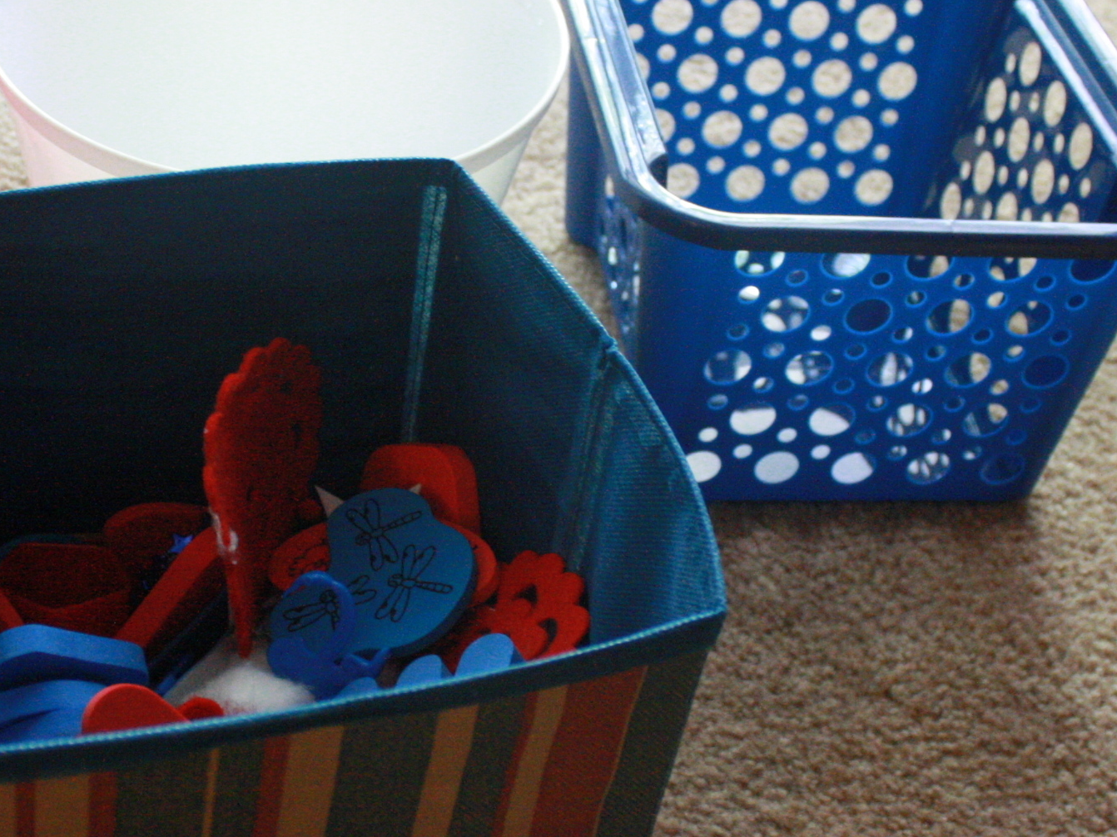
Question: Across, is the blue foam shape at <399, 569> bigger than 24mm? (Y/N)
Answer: Y.

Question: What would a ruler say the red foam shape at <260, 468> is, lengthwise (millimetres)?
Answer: The overall length of the red foam shape at <260, 468> works out to 108mm.

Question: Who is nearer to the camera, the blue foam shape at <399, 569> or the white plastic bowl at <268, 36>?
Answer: Between the blue foam shape at <399, 569> and the white plastic bowl at <268, 36>, the one that comes first in depth is the blue foam shape.

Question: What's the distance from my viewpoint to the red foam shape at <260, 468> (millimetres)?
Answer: The distance between the lens and the red foam shape at <260, 468> is 794mm.

